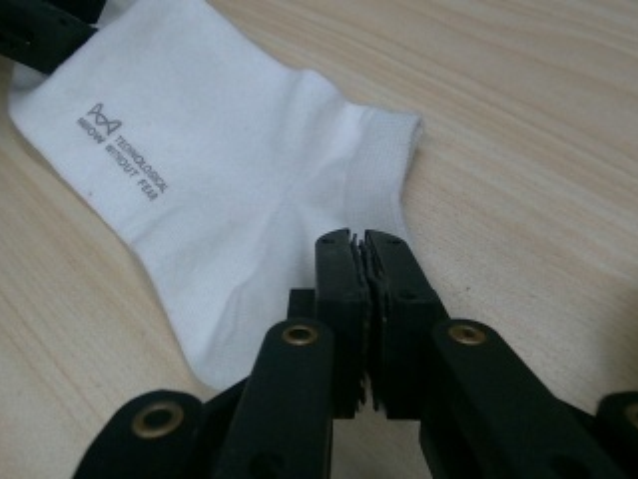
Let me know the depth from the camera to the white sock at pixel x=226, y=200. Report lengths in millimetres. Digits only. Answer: 116
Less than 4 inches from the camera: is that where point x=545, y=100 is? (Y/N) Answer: N.
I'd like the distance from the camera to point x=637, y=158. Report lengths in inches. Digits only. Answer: 5.1
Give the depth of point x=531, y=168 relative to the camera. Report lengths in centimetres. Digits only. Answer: 13.0
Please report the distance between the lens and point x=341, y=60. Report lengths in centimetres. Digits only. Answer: 15.8
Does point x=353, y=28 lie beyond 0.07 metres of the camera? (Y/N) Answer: Y.
